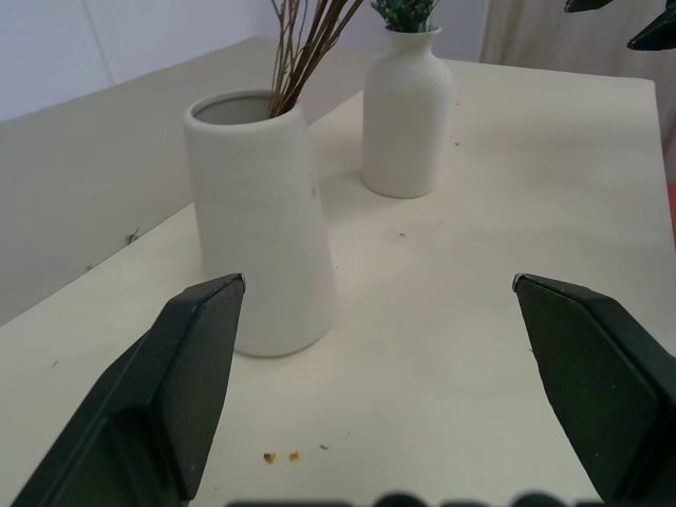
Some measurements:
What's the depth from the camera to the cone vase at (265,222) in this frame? 19.9 cm
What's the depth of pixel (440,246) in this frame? 33.1 cm
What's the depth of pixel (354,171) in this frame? 43.0 cm
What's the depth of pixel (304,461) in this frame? 20.4 cm
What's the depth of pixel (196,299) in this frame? 7.9 cm
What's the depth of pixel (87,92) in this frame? 65.4 cm
